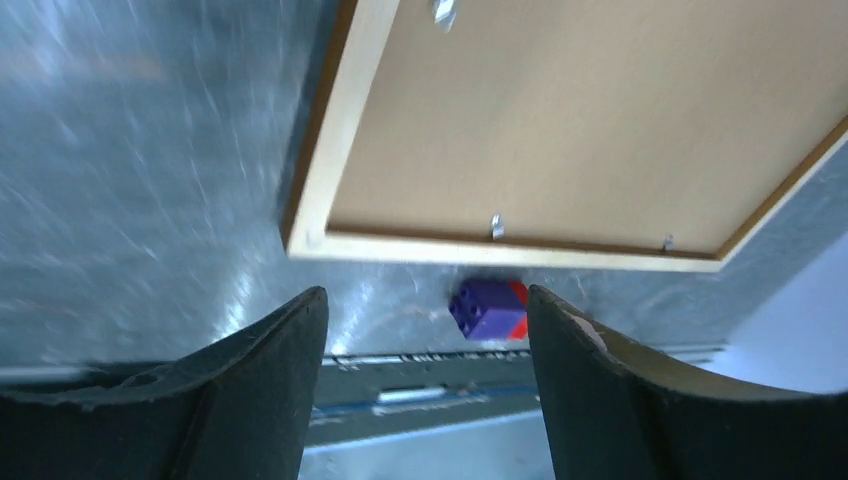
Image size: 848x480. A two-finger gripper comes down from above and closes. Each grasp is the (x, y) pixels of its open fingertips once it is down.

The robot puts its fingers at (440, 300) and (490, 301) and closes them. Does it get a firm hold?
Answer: No

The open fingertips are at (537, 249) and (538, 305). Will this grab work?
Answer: No

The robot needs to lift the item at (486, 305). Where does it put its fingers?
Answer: [[453, 334], [498, 263]]

